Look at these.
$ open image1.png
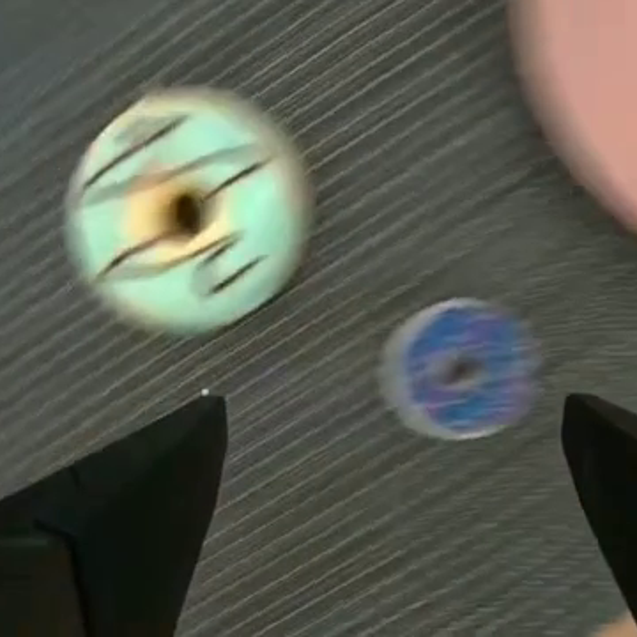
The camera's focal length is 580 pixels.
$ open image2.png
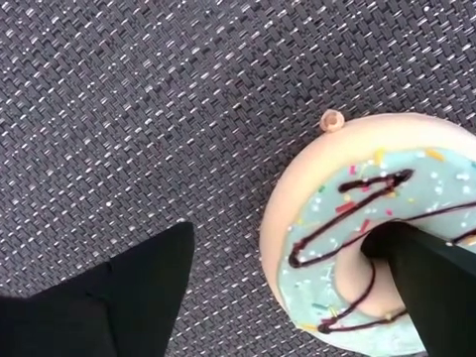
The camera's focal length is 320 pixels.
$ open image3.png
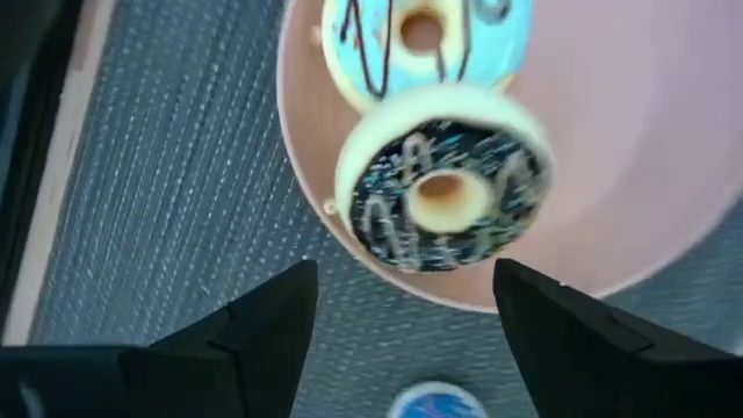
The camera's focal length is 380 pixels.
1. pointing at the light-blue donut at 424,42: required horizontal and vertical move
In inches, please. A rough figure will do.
right by 0, up by 3
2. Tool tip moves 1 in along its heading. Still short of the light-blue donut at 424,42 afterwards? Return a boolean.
True
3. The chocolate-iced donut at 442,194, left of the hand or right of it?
right
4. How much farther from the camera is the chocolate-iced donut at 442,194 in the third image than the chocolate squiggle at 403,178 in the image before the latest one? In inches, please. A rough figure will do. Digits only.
2
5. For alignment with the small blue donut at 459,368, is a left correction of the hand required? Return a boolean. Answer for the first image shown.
False
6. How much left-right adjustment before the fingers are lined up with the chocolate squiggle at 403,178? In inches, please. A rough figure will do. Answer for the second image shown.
right by 1
